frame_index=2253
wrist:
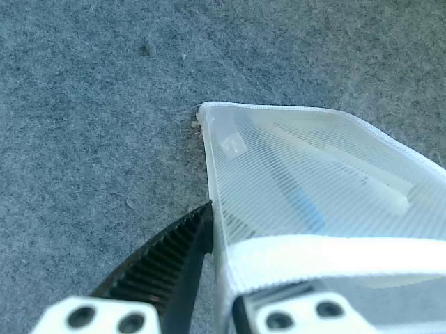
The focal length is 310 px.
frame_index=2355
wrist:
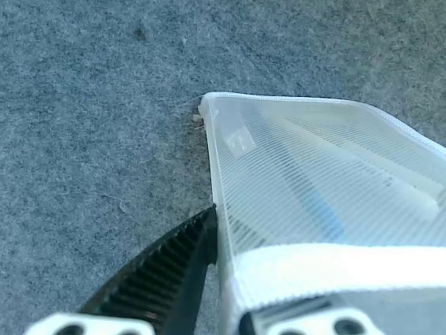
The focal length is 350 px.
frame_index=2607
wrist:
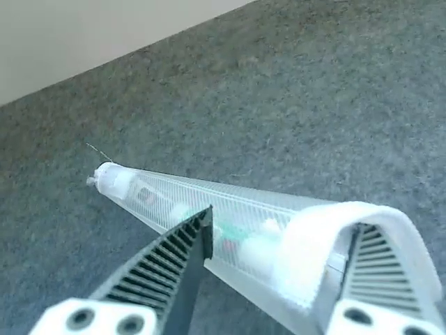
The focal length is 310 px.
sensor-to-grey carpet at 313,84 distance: 33.7 centimeters
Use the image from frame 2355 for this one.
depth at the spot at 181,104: 26.9 centimeters
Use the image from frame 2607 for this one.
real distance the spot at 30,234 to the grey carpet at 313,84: 34.4 centimeters
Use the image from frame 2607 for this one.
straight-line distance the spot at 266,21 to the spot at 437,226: 28.7 centimeters
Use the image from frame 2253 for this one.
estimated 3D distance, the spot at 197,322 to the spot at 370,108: 23.7 centimeters
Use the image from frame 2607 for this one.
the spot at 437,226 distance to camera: 26.1 centimeters
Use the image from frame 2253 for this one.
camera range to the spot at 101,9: 26.8 centimeters
